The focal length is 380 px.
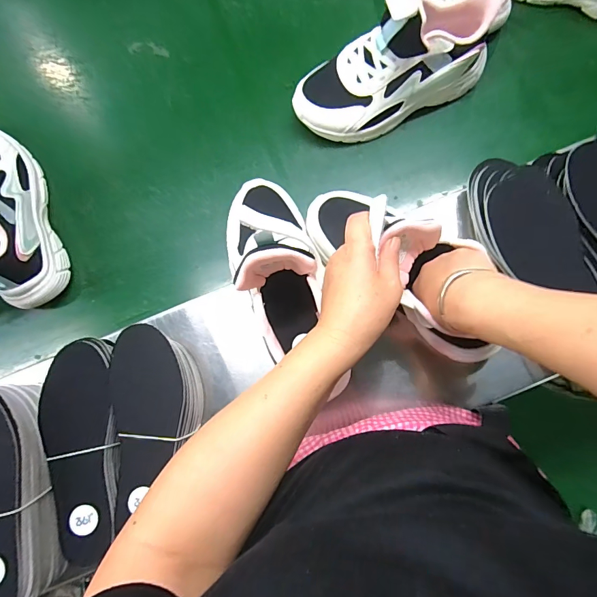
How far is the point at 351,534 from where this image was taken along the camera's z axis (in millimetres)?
190

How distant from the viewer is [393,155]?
49.0cm

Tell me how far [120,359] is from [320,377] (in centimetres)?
23.2

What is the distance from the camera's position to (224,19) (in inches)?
20.51

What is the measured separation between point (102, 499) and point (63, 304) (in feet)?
0.79

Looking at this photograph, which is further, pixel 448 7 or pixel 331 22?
pixel 331 22

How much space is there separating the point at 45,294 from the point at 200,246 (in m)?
0.19

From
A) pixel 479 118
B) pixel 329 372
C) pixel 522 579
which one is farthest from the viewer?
pixel 479 118

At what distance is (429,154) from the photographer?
19.26 inches

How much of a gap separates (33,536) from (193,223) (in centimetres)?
36.2

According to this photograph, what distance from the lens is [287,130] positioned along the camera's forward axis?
49.8cm

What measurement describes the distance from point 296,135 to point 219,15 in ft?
0.65

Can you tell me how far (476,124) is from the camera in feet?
1.61

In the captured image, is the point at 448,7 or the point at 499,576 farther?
the point at 448,7

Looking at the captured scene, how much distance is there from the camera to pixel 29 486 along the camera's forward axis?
36.2 centimetres

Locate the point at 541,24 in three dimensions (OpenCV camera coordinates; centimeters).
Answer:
(32.7, -36.9, 50.9)

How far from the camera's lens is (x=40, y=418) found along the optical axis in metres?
0.39

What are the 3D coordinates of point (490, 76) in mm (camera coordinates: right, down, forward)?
(253, -292, 500)

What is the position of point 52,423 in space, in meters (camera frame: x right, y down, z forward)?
(-0.251, 0.128, 0.398)

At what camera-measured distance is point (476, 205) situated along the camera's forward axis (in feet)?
1.36

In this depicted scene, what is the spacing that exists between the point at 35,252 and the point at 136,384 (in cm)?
20.1

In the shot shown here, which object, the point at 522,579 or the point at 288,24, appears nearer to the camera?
the point at 522,579

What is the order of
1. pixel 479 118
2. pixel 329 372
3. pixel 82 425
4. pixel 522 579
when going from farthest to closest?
pixel 479 118 > pixel 82 425 > pixel 329 372 > pixel 522 579
